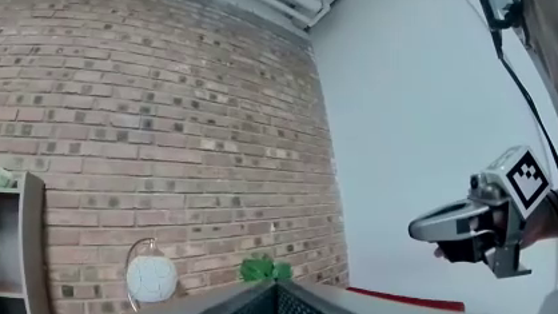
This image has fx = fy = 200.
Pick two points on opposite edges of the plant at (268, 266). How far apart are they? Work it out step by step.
True size ≈ 19.1 cm
Endpoints: (239, 269), (290, 265)
Apparent size = sqrt((290 - 239)^2 + (269 - 265)^2) = 51 px
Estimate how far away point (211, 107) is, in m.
0.867
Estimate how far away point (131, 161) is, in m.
0.640
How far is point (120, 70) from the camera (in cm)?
66.1
